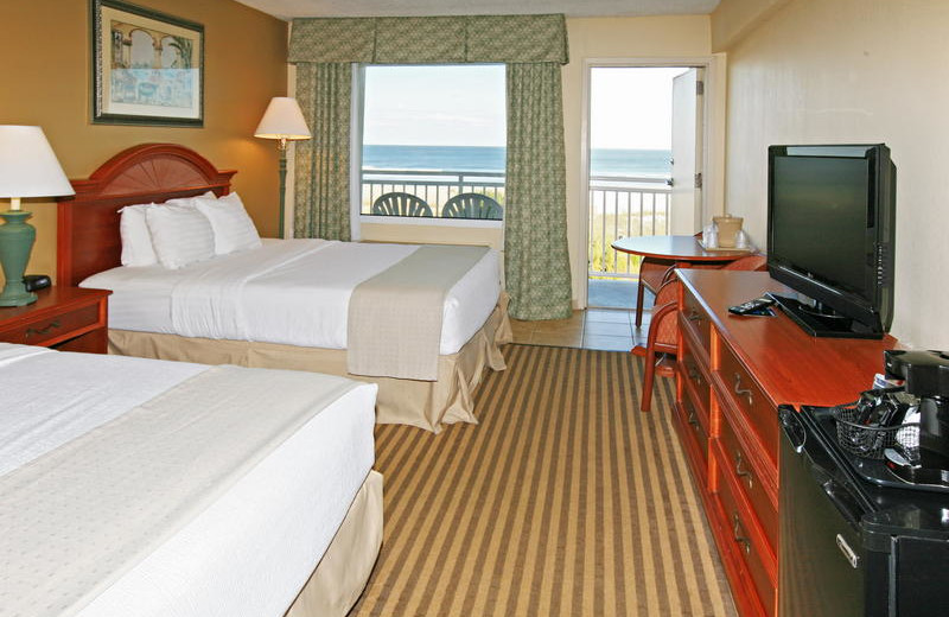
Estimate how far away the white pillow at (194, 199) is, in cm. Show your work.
Edge pixels: (165, 204), (215, 193)
Physical span across the view ≈ 32.2 cm
Apparent span = √((215 - 165)² + (204 - 193)²) = 51 px
Focal length ≈ 750 px
Depth = focal length × physical span / apparent span = 750 × 32.2 / 51 = 473.5 cm
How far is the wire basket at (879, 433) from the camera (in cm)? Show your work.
Edge pixels: (835, 430), (918, 433)
Physical span across the view ≈ 14.3 cm
Apparent span = √((918 - 835)² + (433 - 430)²) = 83 px
Depth = focal length × physical span / apparent span = 750 × 14.3 / 83 = 129.2 cm
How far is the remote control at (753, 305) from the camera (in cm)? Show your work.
Edge pixels: (727, 309), (771, 309)
Physical span across the view ≈ 15.5 cm
Apparent span = 771 - 727 = 44 px
Depth = focal length × physical span / apparent span = 750 × 15.5 / 44 = 264.2 cm
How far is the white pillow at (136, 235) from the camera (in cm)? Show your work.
Edge pixels: (131, 205), (139, 266)
Physical span across the view ≈ 35.3 cm
Apparent span = √((139 - 131)² + (266 - 205)²) = 62 px
Depth = focal length × physical span / apparent span = 750 × 35.3 / 62 = 427.0 cm
